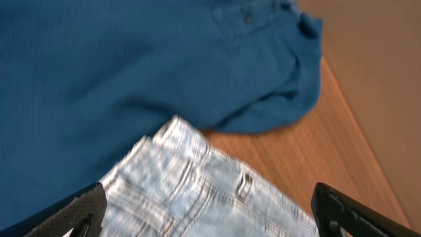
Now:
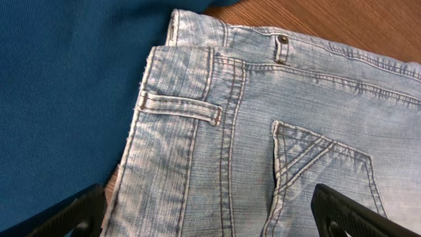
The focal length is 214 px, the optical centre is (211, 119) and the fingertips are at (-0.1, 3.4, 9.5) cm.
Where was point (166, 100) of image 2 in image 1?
[129, 194]
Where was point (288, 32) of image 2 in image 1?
[254, 174]
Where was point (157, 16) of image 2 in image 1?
[160, 116]
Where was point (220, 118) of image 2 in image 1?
[168, 232]
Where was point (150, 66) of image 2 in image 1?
[133, 155]
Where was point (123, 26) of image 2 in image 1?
[131, 111]
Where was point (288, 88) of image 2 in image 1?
[239, 227]
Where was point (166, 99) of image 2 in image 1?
[129, 193]
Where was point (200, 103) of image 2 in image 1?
[157, 210]
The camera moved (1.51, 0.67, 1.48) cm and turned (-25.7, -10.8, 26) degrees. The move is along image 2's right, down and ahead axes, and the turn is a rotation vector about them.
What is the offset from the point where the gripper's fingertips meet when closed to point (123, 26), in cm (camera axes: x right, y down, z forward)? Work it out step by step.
In image 1: (131, 111)
Lens distortion: small
Without the rotation = (131, 111) rotated by (25.7, 10.8, -26) degrees = (152, 43)
Shift in x = 152 - 123 = 29 px
Pixels from centre = 152 - 211 = -59 px
Depth = (focal length × move right - pixels from centre × move ahead) / shift = (214 × 1.51 - (-59) × 1.48) / 29 = (323.14 - (-87.32)) / 29 = 410.46 / 29 = 14.2 cm
Right of the camera = (x - centre x) × depth / focal length = (123 - 211) × 14.2 / 214 = -5.8 cm
Down from the camera = (y - centre y) × depth / focal length = (26 - 119) × 14.2 / 214 = -6.2 cm
Offset = (right, down, depth) - fingertips = (-5.8, -6.2, 14.2) - (-0.1, 3.4, 9.5) = (-5.7, -9.6, 4.7) cm
Between the fingers? no
